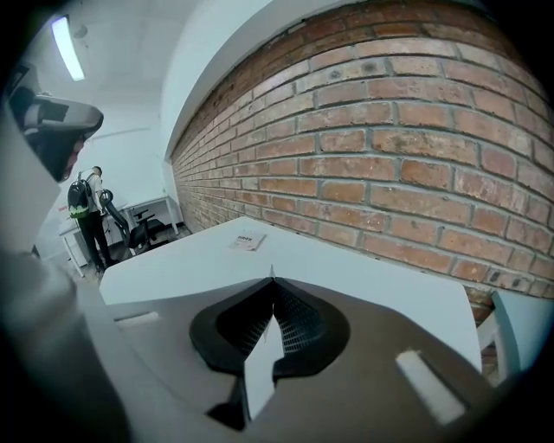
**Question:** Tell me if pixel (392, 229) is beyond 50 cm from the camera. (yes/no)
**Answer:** No.

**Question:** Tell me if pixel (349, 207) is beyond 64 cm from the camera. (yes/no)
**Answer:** No.

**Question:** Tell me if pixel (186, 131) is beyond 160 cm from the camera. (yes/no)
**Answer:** No.

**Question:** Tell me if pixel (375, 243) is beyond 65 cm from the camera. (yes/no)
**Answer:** No.

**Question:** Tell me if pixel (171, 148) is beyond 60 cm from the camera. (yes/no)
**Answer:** Yes.

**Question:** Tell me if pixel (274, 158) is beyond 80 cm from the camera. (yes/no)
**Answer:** No.

